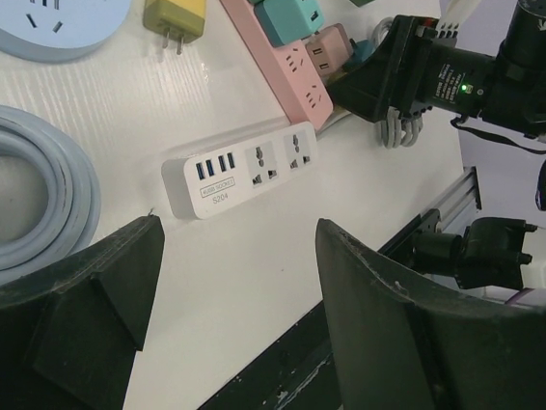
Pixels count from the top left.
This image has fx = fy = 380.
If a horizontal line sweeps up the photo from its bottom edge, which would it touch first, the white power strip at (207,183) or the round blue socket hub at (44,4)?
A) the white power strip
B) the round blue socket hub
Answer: A) the white power strip
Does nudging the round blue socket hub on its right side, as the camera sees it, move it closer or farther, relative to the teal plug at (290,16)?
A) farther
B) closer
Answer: A) farther
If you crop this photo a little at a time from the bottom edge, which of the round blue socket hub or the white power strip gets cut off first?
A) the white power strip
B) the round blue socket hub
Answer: A) the white power strip
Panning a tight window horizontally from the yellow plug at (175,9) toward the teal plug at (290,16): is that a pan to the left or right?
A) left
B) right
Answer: B) right
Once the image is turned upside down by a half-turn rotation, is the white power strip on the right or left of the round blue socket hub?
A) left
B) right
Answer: A) left
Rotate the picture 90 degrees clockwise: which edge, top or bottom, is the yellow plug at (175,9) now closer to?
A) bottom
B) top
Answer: B) top
